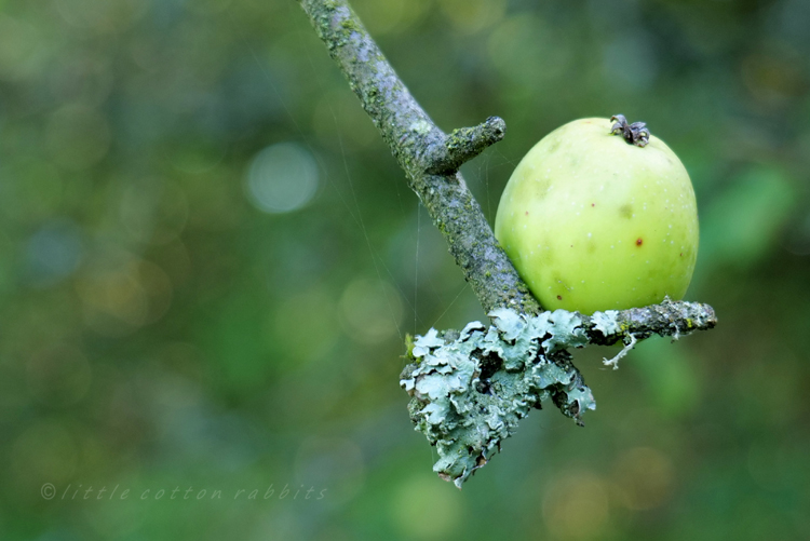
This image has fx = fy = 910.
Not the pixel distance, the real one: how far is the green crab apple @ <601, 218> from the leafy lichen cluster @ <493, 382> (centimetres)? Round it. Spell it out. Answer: Four centimetres.
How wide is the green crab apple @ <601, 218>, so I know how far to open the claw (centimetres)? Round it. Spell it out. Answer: Four centimetres.
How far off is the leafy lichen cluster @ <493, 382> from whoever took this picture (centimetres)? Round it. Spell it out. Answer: Eighteen centimetres.
